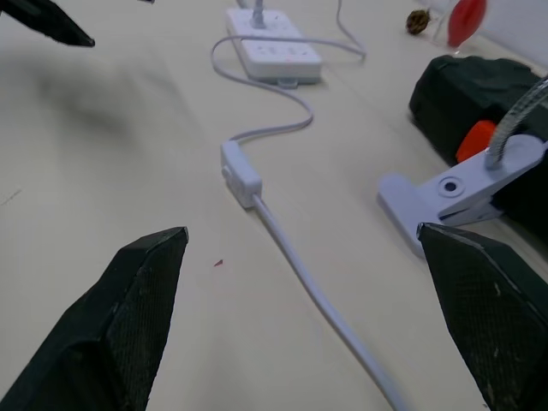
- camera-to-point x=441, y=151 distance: 13.7 inches
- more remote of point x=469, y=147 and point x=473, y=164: point x=469, y=147
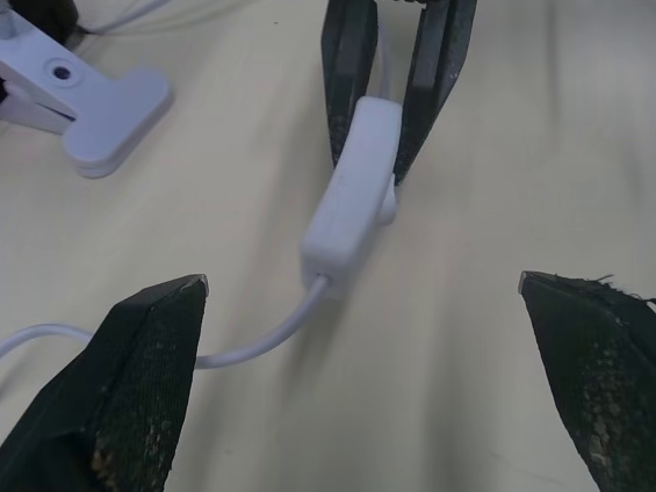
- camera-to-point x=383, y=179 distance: 4.5 inches
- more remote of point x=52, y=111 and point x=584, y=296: point x=52, y=111
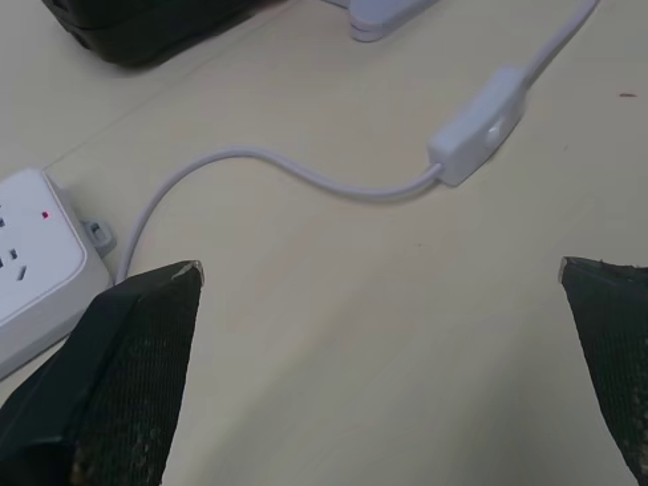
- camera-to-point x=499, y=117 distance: 8.7 inches
